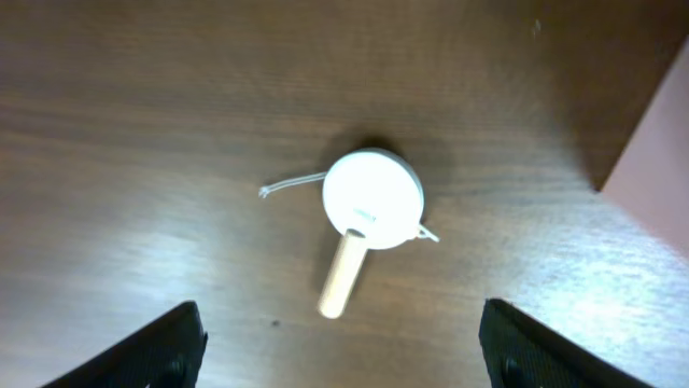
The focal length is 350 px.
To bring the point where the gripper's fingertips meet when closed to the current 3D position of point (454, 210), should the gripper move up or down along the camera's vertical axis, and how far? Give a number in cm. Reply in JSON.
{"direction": "up", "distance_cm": 2.5}

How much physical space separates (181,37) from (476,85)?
14.6cm

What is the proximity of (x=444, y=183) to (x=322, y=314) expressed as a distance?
114mm

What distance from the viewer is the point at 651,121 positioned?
156mm

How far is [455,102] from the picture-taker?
6.55 inches

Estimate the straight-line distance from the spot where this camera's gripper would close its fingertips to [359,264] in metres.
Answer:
0.100

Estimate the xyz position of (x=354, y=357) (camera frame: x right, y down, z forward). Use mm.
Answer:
(6, 109, 235)

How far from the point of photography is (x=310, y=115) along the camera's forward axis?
17.9cm

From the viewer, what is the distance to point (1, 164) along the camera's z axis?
0.217 metres

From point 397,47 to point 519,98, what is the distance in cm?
6.1

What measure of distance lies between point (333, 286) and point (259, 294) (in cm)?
5.6

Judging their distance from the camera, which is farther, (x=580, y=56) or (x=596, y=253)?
(x=596, y=253)

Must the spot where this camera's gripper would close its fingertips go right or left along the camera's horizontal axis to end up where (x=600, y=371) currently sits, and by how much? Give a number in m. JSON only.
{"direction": "right", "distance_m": 0.043}

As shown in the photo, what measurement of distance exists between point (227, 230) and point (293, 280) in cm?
5.1

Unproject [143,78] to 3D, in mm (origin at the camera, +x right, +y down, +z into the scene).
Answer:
(-107, -62, 184)

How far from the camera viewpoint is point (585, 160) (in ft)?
0.549

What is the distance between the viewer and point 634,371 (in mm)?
207

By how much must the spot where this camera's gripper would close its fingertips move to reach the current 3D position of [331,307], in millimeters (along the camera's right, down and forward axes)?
(-8, 33, 111)

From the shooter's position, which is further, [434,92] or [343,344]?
[343,344]

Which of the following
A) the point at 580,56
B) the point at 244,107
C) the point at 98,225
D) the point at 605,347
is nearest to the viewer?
the point at 580,56

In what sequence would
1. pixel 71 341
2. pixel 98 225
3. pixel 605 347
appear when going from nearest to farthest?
1. pixel 605 347
2. pixel 98 225
3. pixel 71 341

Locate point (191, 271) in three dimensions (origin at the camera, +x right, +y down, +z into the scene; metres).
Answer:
(-0.101, 0.050, 0.227)

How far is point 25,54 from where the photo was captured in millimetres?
188

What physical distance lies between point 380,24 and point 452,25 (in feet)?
0.105

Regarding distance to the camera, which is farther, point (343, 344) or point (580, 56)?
point (343, 344)

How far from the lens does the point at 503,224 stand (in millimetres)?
185

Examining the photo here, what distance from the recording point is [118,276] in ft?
0.781
